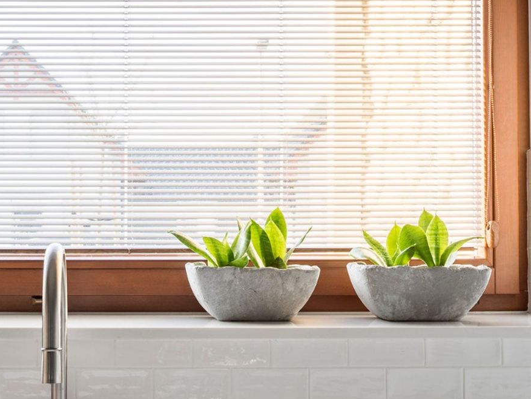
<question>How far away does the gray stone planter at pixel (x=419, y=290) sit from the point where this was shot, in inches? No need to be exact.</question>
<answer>about 82 inches</answer>
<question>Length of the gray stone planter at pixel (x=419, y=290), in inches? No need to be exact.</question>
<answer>about 10 inches</answer>
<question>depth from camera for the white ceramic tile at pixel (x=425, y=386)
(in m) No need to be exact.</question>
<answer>about 2.06 meters</answer>
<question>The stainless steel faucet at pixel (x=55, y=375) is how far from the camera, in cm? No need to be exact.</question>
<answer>about 189 centimeters</answer>
